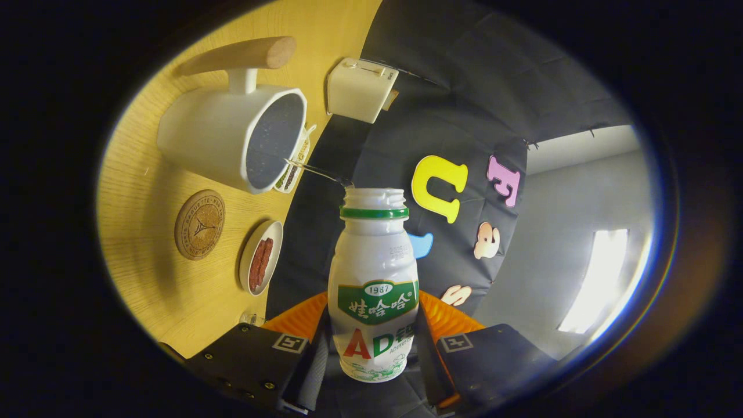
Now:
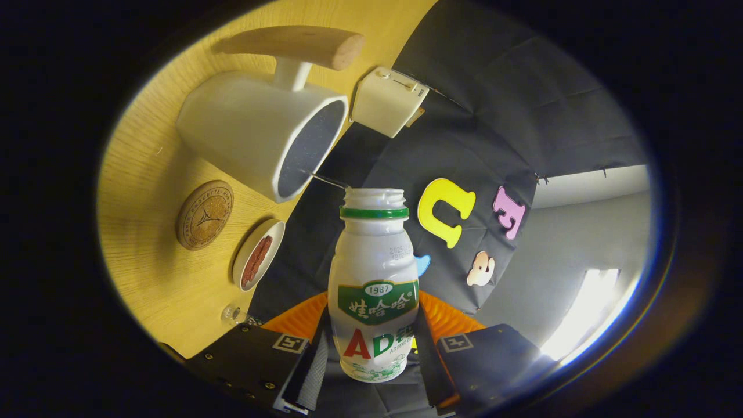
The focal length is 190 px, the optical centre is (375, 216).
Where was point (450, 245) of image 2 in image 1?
[451, 220]
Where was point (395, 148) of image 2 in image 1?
[378, 133]
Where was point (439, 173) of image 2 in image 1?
[426, 151]
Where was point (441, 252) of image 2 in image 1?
[443, 228]
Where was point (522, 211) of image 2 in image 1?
[517, 177]
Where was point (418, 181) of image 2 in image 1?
[408, 161]
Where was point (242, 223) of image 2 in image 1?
[238, 228]
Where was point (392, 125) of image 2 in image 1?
[369, 110]
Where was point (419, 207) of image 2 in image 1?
[413, 186]
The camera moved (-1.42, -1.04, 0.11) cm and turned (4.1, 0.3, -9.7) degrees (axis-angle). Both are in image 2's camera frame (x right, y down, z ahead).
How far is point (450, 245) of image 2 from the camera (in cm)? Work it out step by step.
Same point in image 1: (451, 220)
Lens distortion: small
With the camera's turn undone = (451, 220) rotated by (-4.1, -0.3, 9.7) degrees = (447, 246)
Shift in x = 447 − 450 = -3 px, too small to triangulate
Depth by eye ≈ 85.8 cm
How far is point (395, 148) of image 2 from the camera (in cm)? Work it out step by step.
Same point in image 1: (378, 133)
Lens distortion: too large to triangulate
Depth by eye ≈ 75.4 cm
